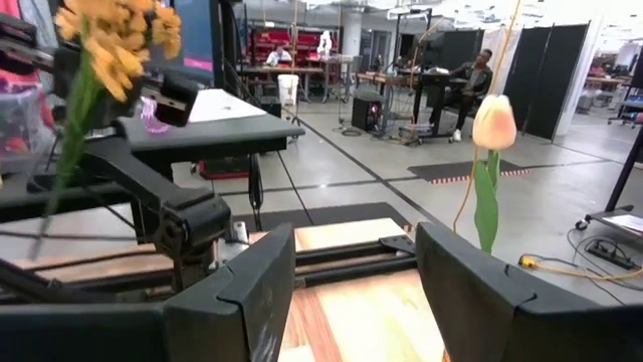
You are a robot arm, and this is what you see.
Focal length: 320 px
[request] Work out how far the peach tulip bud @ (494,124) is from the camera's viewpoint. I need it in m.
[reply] I'd say 0.258 m.
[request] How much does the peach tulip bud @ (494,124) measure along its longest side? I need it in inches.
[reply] I'd put the peach tulip bud @ (494,124) at 1.8 in.
